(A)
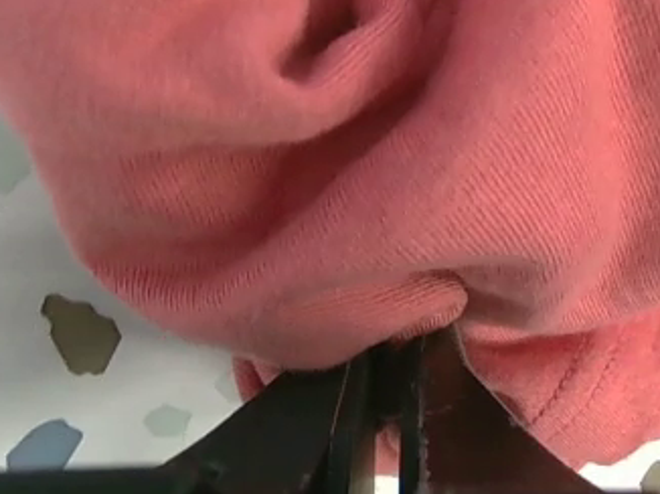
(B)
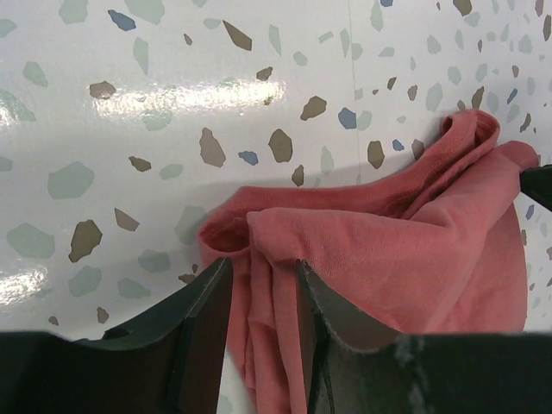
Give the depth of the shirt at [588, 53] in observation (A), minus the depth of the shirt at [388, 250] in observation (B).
-7.2 cm
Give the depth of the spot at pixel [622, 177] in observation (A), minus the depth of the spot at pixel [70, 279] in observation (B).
-6.0 cm
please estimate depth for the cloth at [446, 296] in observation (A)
Approximately 10.4 cm
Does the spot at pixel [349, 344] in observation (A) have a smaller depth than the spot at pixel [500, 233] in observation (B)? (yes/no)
Yes
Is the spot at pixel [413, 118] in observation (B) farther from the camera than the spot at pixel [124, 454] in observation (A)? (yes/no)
Yes
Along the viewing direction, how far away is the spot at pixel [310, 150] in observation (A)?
Approximately 10.6 cm
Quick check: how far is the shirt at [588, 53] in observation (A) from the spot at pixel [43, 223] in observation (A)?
Approximately 9.8 cm
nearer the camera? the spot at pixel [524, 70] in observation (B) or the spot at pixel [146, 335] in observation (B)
The spot at pixel [146, 335] in observation (B)
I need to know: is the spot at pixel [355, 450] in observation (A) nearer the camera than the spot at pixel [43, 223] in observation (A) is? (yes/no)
Yes
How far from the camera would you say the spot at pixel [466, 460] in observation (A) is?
Approximately 7.5 cm
